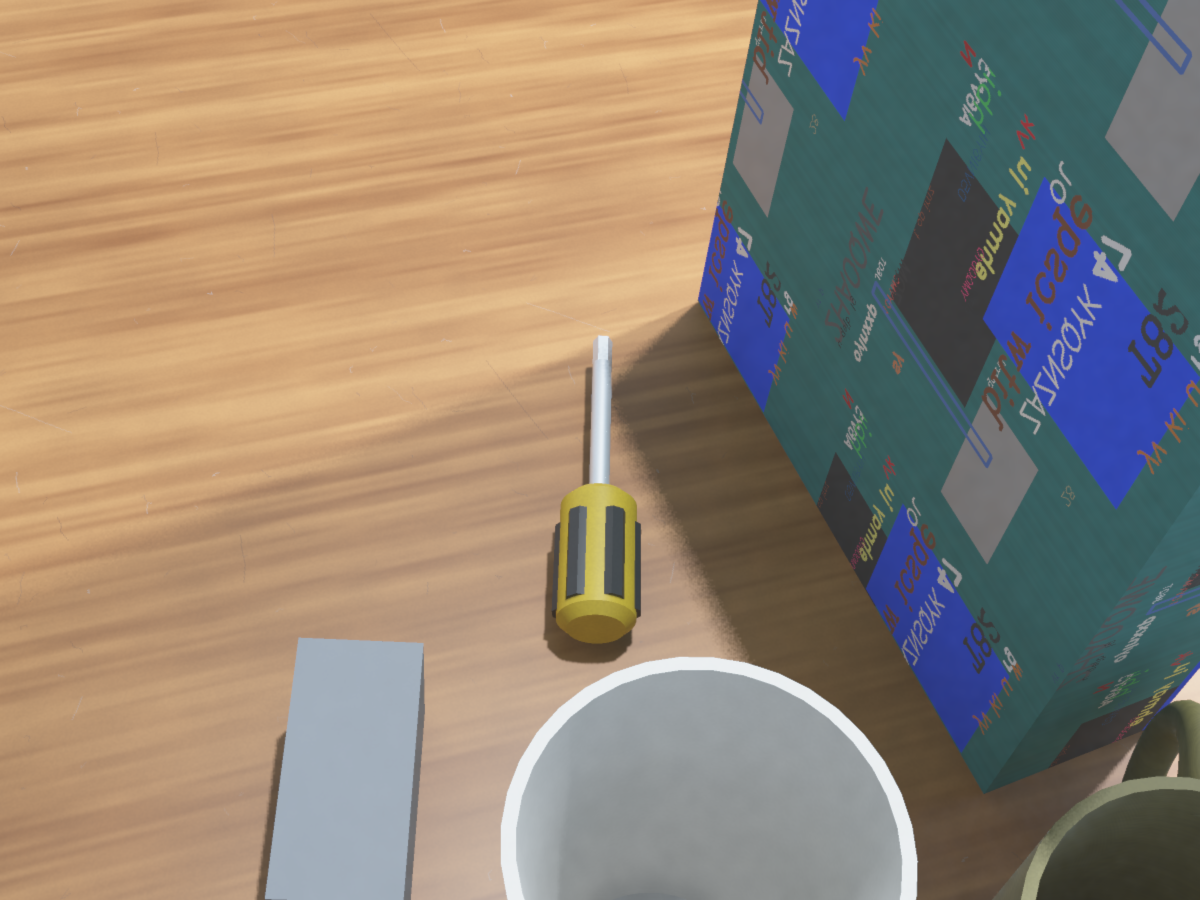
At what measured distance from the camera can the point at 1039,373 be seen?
0.357m

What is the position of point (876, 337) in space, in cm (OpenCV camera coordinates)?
(7.4, -3.0, 42.5)

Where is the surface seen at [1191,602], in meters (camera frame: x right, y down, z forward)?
(0.140, 0.036, 0.376)

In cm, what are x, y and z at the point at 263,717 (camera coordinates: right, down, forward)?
(-9.3, 7.4, 43.8)

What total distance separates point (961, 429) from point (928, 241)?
48mm

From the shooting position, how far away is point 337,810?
1.253ft

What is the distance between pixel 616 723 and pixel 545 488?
15.2cm

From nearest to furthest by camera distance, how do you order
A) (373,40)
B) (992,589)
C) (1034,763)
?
(992,589) < (1034,763) < (373,40)

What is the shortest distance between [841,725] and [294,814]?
136 mm

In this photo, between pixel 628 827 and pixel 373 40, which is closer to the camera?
pixel 628 827

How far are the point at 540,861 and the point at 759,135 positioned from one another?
0.217 m

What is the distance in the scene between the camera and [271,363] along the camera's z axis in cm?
50.8

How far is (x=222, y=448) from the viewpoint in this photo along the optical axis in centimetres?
48.8

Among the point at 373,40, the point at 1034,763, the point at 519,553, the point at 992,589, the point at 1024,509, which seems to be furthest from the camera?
the point at 373,40

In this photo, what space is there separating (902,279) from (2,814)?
27.1 centimetres

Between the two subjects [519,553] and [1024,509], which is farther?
[519,553]

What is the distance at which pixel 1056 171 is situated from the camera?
33.0 centimetres

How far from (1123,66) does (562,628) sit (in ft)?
0.731

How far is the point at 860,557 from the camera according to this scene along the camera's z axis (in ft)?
1.552

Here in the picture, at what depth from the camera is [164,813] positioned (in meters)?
0.420

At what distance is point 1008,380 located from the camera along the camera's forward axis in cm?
37.0

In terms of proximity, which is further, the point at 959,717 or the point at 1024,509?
the point at 959,717

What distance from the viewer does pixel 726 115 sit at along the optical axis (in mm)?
591
